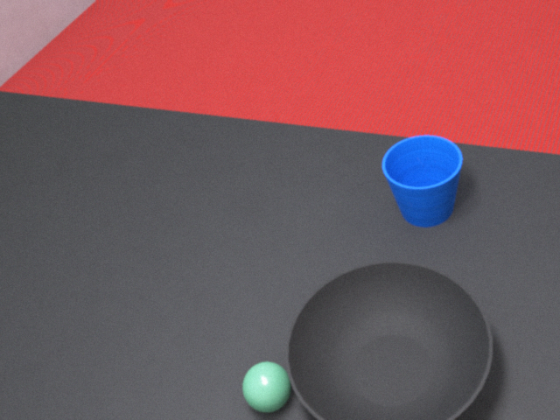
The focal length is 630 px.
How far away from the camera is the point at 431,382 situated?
2.019 feet

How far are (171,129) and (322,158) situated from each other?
0.916ft

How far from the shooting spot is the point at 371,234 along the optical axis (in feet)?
2.531

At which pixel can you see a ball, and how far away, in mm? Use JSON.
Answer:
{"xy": [266, 387], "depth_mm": 611}

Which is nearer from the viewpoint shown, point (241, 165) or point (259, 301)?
point (259, 301)

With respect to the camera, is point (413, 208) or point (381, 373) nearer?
point (381, 373)

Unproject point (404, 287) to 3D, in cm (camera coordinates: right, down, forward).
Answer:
(13.2, 8.2, 66.9)

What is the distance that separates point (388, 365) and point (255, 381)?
0.449 feet

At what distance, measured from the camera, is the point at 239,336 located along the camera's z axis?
715 mm

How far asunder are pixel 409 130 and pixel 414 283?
1434 millimetres

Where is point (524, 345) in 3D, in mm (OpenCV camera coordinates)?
(243, 134, 623)

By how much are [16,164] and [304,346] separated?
658 millimetres

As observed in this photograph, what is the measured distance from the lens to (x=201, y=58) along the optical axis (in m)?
2.661

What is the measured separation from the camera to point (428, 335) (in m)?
0.650

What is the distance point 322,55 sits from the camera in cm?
245.7

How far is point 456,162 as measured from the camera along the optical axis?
2.397ft

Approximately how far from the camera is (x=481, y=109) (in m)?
2.017

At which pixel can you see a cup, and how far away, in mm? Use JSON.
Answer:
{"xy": [423, 171], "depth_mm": 781}

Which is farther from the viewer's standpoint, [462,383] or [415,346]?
[415,346]
